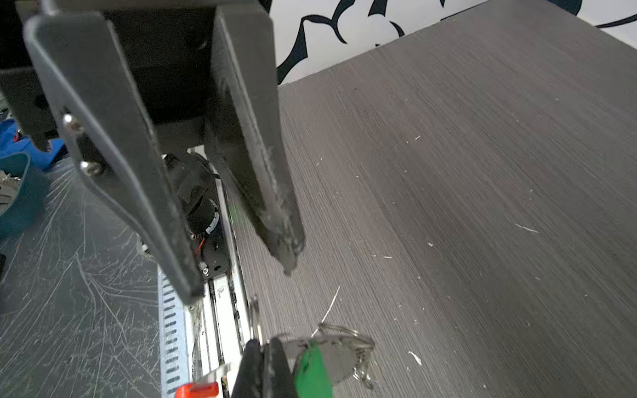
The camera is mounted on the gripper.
What's the range from the camera to point 433,69? Answer: 24 inches.
How much farther away does point 378,105 sit than point 37,390? Answer: 8 inches.
What's the depth of point 112,371 in this frame? Answer: 15 inches.
